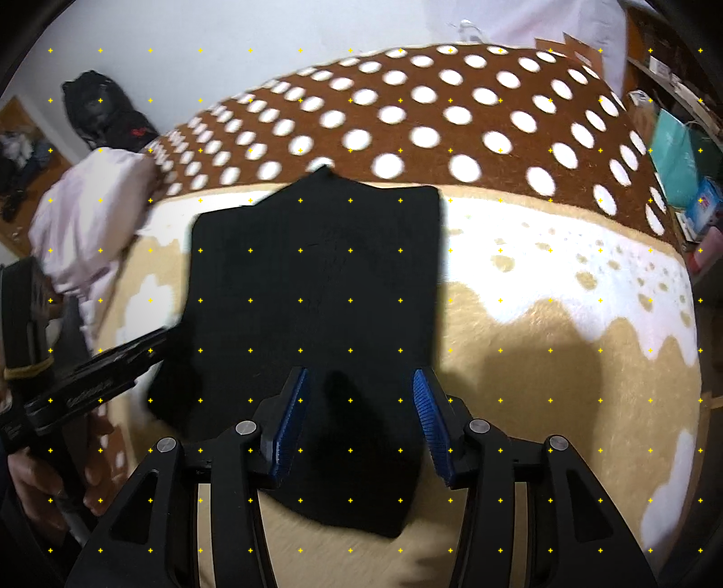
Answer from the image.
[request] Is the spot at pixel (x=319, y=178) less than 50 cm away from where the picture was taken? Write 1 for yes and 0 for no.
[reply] 1
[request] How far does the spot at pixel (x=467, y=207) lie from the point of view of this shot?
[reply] Around 17.8 cm
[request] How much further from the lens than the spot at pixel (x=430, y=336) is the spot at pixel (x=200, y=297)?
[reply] Around 5.4 cm
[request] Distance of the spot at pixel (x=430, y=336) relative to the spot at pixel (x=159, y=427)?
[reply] Around 24.3 cm
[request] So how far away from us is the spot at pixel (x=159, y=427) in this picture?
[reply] Around 18.6 cm
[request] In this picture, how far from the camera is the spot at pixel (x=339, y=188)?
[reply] Around 19.6 cm
